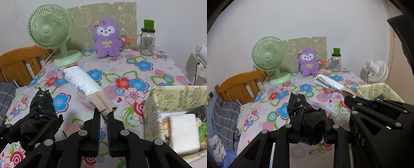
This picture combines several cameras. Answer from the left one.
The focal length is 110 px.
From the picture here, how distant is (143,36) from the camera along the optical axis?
47.4cm

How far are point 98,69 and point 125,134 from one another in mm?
400

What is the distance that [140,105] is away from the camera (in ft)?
0.96

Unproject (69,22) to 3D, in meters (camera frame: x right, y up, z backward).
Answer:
(-0.143, 0.258, -0.389)

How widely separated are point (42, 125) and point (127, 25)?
0.63m

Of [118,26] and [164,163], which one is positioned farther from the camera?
[118,26]

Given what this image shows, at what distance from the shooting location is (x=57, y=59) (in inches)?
22.02

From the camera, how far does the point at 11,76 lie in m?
0.77

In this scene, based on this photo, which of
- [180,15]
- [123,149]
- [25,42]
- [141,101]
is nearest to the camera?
[123,149]

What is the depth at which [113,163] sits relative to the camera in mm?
180

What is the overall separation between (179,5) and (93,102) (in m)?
0.76

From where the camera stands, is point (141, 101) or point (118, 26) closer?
point (141, 101)

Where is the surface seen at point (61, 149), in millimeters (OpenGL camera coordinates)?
(-30, -47, -63)

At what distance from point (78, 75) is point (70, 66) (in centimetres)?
41.5

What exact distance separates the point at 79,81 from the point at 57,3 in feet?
2.06

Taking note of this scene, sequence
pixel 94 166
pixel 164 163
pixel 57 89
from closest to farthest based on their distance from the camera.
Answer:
pixel 164 163 → pixel 94 166 → pixel 57 89

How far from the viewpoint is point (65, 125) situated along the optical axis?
267 millimetres

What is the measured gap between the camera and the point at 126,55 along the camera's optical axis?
540 mm

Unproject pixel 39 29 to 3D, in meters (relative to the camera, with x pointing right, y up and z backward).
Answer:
(-0.275, 0.231, -0.365)

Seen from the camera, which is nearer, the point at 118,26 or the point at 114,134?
the point at 114,134

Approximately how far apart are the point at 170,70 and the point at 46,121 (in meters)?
0.47

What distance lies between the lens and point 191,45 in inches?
22.41

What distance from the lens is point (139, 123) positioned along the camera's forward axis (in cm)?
25.0
